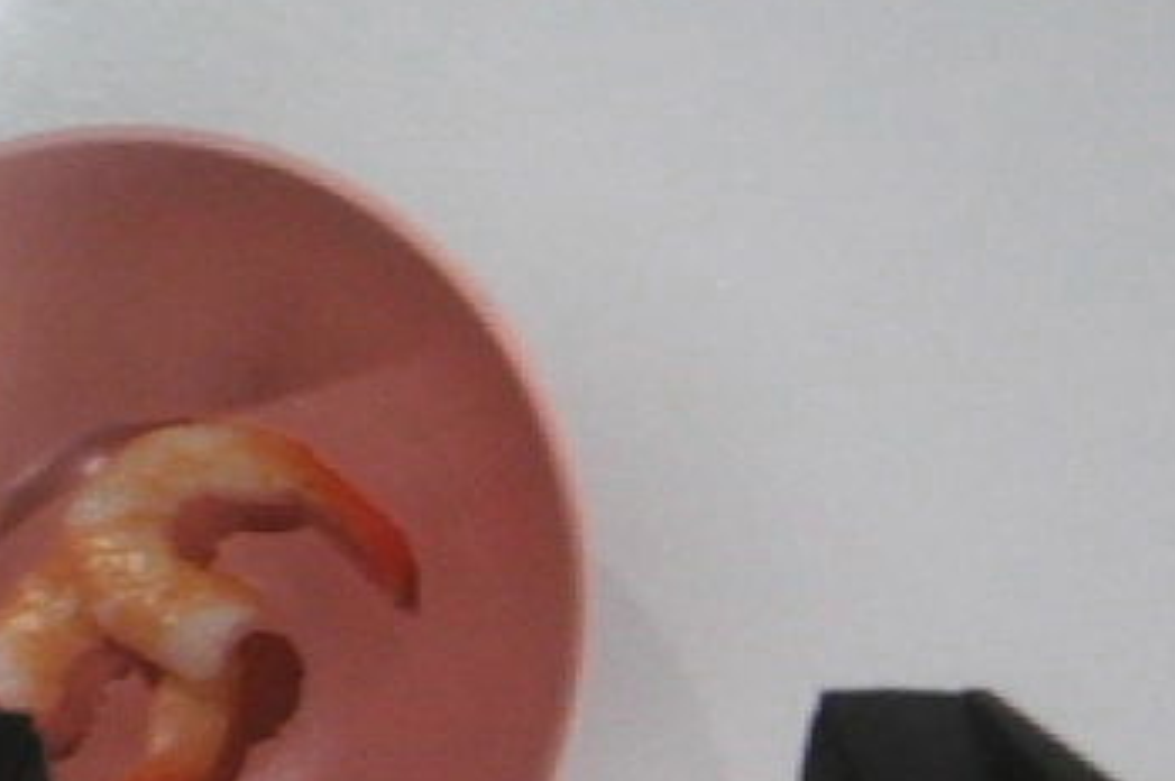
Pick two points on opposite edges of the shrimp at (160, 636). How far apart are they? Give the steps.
True size ≈ 4.0 cm
Edges: (61, 538), (243, 717)
Size in pixels = sqrt((243 - 61)^2 + (717 - 538)^2) = 255 px
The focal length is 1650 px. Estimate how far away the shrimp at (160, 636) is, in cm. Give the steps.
Depth = focal length * true size / size in pixels = 1650 * 4.0 / 255 = 25.9 cm
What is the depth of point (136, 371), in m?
0.267
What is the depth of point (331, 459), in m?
0.269
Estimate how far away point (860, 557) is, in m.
0.277
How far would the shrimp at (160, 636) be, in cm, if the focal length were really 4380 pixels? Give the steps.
Depth = focal length * true size / size in pixels = 4380 * 4.0 / 255 = 68.7 cm
